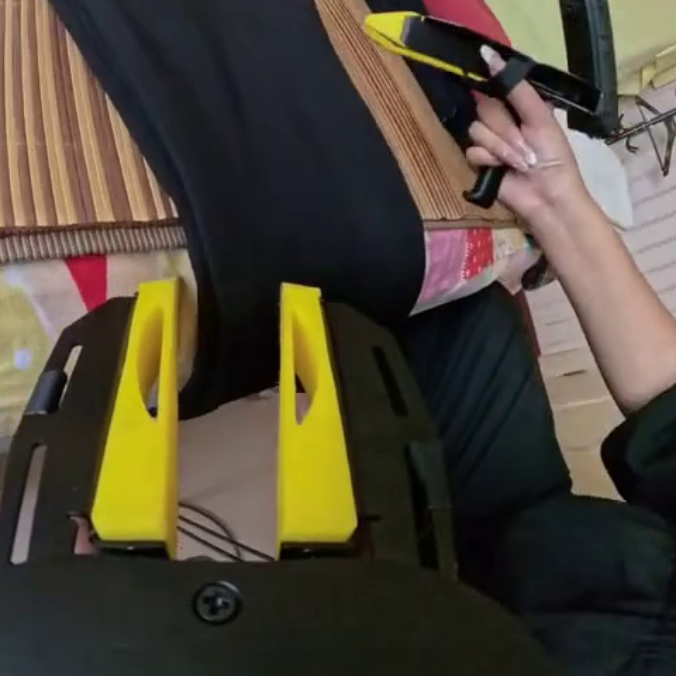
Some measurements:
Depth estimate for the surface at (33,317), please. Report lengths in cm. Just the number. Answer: 11.0
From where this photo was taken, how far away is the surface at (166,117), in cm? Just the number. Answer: 14.4
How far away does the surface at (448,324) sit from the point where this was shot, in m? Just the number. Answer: 0.471
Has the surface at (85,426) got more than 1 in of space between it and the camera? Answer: Yep.
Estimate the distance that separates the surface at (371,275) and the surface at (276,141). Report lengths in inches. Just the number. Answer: 3.9
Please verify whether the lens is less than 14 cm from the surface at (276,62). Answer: Nope.
